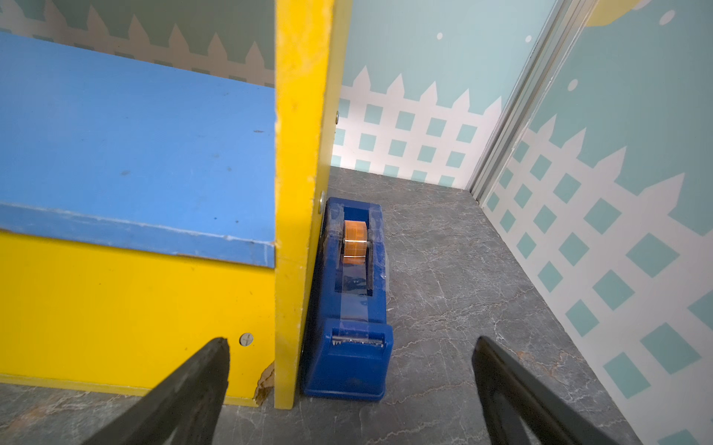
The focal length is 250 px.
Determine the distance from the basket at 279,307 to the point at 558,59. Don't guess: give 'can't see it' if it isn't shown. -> can't see it
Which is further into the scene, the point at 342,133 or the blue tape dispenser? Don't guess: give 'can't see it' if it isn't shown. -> the point at 342,133
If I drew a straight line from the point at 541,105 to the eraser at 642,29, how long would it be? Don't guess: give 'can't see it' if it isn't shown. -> can't see it
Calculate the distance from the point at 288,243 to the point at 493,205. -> ~48.7 cm
